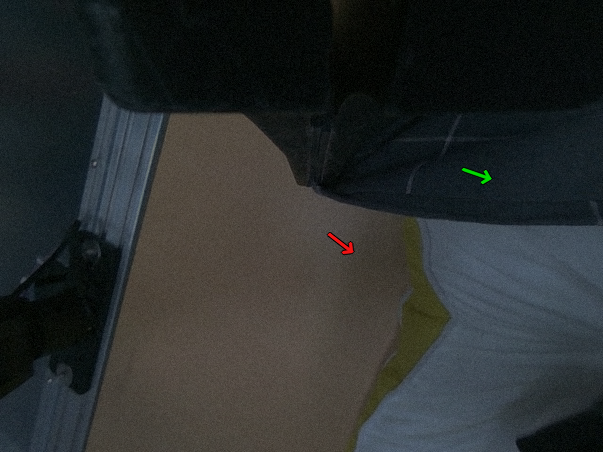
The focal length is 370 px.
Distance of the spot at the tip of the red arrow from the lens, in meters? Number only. 0.290
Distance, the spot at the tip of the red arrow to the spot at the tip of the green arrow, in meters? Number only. 0.148
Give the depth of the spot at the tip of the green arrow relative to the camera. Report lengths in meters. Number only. 0.153
